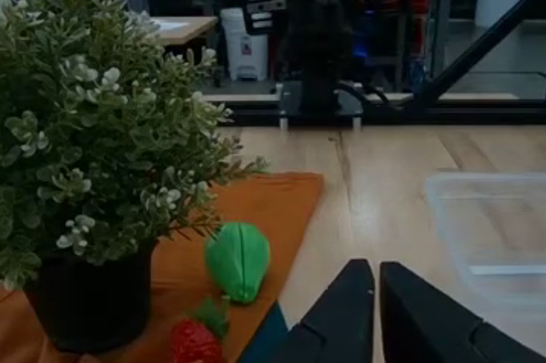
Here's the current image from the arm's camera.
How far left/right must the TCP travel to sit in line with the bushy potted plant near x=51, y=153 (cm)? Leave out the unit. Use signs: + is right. -13.3
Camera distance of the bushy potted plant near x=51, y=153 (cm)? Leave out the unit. 21.5
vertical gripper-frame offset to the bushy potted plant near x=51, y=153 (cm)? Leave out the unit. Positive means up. 0.3
